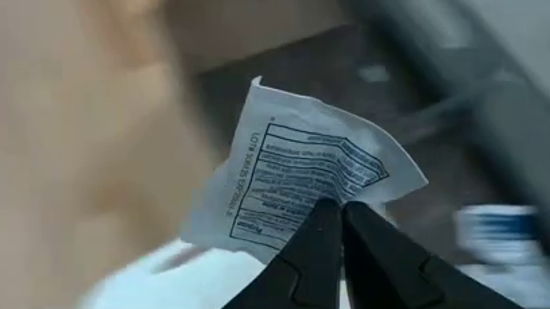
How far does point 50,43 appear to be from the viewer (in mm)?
328

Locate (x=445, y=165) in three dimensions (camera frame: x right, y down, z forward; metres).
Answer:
(0.130, 0.008, 0.324)

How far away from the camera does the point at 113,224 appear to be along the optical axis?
278mm

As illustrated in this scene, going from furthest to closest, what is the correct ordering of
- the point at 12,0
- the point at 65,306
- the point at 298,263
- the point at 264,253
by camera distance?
the point at 12,0
the point at 65,306
the point at 264,253
the point at 298,263

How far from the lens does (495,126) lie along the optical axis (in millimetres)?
301

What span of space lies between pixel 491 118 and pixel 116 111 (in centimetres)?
26.3

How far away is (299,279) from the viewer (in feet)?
0.218

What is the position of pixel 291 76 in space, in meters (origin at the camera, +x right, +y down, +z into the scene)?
(0.014, -0.062, 0.346)

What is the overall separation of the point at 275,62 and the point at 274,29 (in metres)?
0.026

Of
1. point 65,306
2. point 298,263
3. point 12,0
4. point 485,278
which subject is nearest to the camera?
point 298,263

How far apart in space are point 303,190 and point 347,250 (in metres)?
0.030

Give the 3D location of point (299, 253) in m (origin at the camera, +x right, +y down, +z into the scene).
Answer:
(0.004, 0.017, 0.076)

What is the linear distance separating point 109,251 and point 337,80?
20.8 cm

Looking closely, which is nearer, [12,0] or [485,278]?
[485,278]

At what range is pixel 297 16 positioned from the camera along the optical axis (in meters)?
0.348

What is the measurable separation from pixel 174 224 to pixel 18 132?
0.118 metres

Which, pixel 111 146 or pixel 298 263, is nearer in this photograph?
pixel 298 263

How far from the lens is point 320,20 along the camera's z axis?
366mm

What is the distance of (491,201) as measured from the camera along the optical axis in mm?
315

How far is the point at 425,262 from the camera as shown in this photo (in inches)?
2.78

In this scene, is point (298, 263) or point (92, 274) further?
point (92, 274)

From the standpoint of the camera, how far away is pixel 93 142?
11.74 inches

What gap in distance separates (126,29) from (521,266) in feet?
1.110
